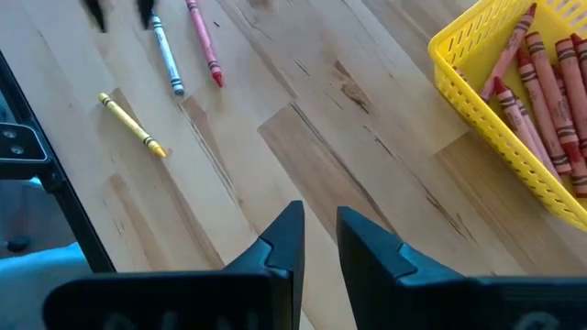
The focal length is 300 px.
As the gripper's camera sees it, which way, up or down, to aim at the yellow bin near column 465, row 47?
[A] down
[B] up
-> B
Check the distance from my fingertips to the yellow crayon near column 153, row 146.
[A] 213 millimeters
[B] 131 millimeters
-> A
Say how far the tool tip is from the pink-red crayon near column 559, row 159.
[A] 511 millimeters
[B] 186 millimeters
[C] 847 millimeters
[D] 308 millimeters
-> B
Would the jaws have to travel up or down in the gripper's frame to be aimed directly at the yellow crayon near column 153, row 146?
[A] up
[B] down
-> B
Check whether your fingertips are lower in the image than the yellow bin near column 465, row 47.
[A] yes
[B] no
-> A
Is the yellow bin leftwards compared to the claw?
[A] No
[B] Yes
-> A
